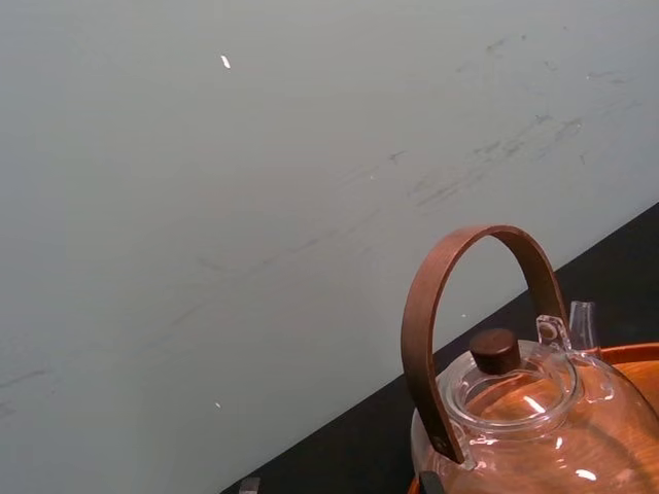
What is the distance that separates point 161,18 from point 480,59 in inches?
12.44

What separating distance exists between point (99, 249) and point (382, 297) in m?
0.262

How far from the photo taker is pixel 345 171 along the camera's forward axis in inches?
15.64

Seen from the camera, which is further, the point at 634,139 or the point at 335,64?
the point at 634,139

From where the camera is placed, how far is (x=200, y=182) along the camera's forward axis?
35.8 cm

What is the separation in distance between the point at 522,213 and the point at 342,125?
0.239 metres

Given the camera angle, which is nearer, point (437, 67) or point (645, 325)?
point (645, 325)

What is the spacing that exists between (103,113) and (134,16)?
0.083 meters

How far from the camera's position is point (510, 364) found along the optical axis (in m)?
0.206

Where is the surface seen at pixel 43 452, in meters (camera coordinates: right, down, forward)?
(-0.238, 0.169, 0.334)

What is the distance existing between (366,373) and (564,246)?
29.3 centimetres

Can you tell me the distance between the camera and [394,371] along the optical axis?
0.427 meters

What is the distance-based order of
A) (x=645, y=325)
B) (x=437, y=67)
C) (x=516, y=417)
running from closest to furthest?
(x=516, y=417) → (x=645, y=325) → (x=437, y=67)

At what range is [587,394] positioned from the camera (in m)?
0.195

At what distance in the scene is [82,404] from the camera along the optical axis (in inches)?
13.34

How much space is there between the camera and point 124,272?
34.5 cm

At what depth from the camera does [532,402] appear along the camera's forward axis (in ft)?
0.654

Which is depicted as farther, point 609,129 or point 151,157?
point 609,129

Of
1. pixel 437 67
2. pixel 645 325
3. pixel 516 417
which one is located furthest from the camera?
pixel 437 67

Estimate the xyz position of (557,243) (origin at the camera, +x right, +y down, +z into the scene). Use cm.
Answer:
(27.3, -0.5, 49.3)

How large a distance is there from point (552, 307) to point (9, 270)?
397 mm

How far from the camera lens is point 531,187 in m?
0.474

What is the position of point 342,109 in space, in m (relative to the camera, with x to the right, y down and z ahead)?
(0.009, -0.132, 0.391)
